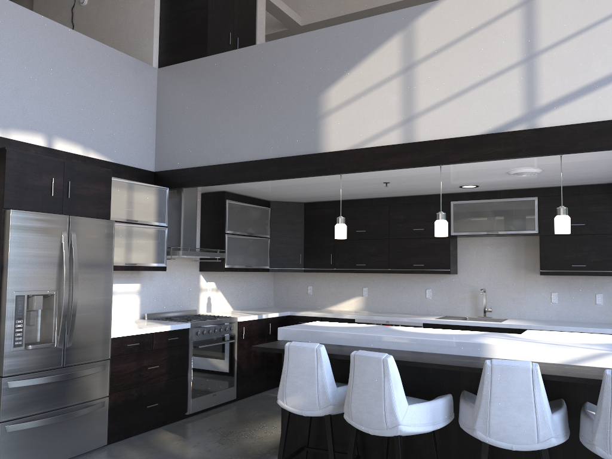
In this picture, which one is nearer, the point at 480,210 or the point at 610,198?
the point at 610,198

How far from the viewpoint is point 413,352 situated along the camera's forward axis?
11.2ft

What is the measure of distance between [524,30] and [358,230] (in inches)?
126

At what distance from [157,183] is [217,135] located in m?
0.85

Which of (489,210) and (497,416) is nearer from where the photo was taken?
(497,416)

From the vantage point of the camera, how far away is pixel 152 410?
4.55 meters

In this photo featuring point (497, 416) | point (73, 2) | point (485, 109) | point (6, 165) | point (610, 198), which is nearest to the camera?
point (497, 416)

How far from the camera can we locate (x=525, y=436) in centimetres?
261

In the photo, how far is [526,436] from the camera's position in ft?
8.55

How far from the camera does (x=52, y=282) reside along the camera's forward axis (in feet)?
12.2

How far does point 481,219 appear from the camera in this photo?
5.79m

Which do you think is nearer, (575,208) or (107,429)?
(107,429)

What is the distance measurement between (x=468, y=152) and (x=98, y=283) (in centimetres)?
295

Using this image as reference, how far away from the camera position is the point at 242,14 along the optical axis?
5856 millimetres

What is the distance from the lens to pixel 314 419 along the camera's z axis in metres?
3.78

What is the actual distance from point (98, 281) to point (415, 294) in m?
3.79

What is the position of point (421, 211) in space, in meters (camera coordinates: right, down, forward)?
(1.33, -0.31, 6.13)

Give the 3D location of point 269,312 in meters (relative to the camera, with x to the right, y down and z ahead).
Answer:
(-0.44, 0.90, 6.39)

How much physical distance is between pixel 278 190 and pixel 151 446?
2.97 metres

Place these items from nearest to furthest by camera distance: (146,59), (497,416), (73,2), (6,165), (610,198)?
1. (497,416)
2. (6,165)
3. (610,198)
4. (146,59)
5. (73,2)

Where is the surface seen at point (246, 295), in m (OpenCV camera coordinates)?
(-0.77, 0.75, 6.89)

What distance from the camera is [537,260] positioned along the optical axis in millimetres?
5798

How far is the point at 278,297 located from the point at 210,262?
165cm
